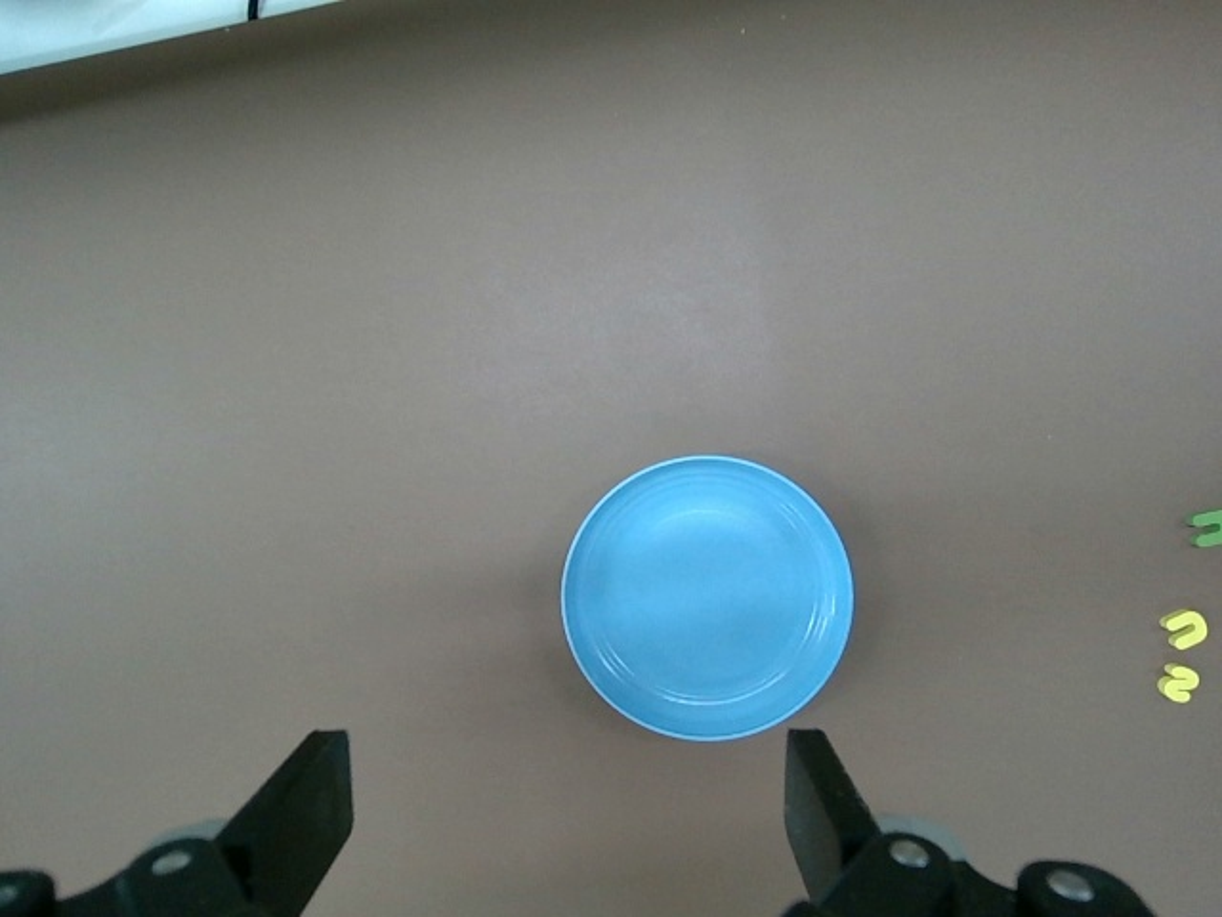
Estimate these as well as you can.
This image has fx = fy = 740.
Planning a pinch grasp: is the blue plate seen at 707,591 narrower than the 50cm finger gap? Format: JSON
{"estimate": true}
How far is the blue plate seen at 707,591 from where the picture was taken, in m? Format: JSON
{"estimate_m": 0.520}
